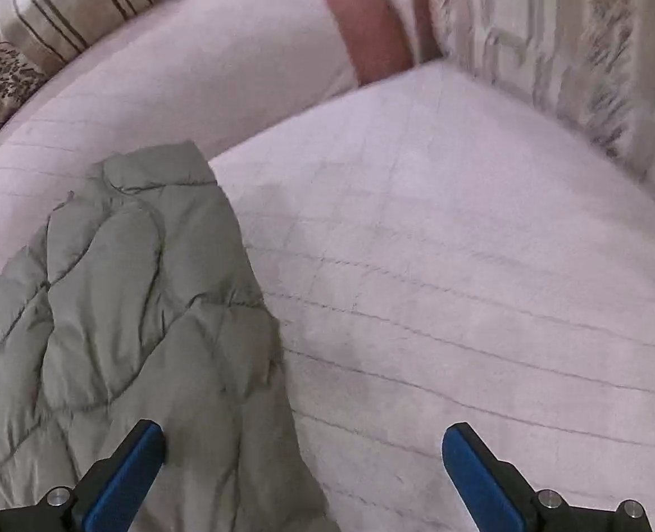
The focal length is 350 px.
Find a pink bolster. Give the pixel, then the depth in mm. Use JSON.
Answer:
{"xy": [174, 83], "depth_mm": 329}

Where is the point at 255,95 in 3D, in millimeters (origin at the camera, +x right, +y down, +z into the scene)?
(-79, -205, 368)

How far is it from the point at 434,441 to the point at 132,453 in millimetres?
154

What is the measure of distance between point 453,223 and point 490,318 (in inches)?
3.23

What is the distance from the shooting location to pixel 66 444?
11.9 centimetres

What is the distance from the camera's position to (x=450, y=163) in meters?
0.292

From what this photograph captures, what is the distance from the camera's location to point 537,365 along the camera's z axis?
177 millimetres

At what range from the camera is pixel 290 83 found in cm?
37.4

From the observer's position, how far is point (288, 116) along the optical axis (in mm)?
397

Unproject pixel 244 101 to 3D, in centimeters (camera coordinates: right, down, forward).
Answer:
(-9.2, -19.7, 36.7)

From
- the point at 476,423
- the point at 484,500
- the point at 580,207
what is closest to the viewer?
the point at 484,500

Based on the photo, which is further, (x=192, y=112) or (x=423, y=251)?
(x=192, y=112)

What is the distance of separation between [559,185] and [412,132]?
15.4cm

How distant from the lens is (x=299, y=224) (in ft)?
0.950

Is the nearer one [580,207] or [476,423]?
[476,423]

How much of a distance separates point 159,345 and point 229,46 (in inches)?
13.83

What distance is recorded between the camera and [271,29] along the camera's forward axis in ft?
1.099

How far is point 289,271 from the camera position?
0.262m
